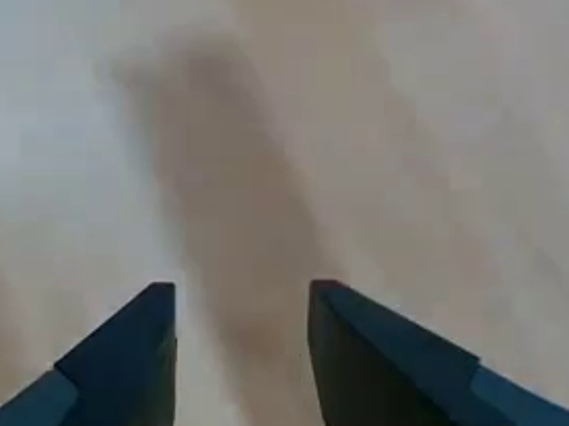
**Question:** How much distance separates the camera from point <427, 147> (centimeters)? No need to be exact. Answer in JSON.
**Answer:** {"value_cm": 22}

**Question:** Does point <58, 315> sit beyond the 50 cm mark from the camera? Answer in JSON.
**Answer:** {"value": false}

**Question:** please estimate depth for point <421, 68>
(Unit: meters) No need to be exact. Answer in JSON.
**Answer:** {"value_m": 0.23}

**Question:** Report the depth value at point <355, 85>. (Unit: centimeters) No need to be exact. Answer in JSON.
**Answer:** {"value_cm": 22}

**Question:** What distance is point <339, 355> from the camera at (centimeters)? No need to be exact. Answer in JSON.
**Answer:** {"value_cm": 9}

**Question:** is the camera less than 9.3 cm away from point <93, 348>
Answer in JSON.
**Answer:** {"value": true}

